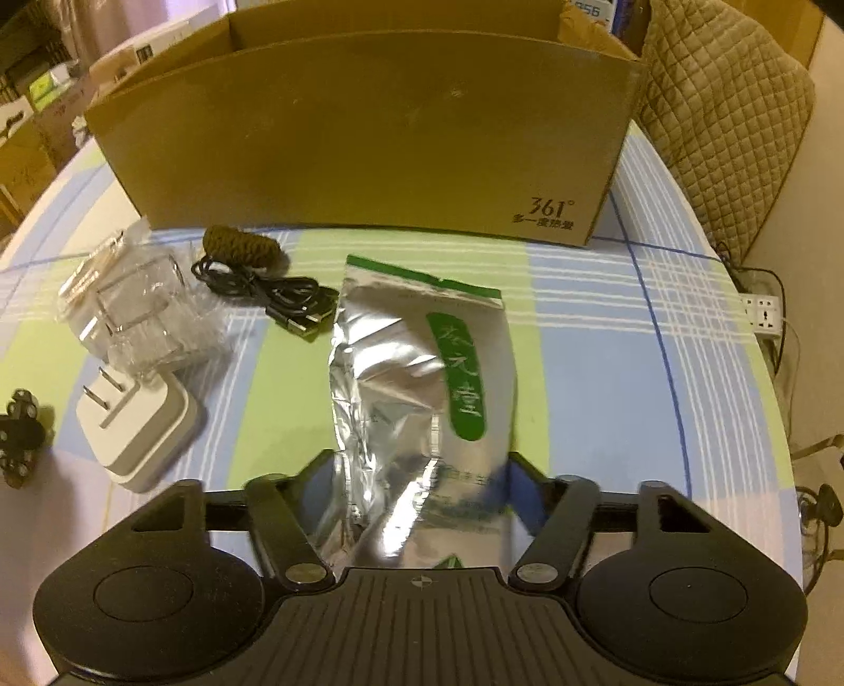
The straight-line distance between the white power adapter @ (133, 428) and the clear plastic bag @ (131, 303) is 7 centimeters.
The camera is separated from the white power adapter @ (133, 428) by 15 centimeters.
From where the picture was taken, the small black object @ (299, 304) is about 19 centimeters away.
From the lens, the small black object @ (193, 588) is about 5 centimeters away.
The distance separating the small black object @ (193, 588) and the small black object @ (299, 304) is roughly 16 centimeters.
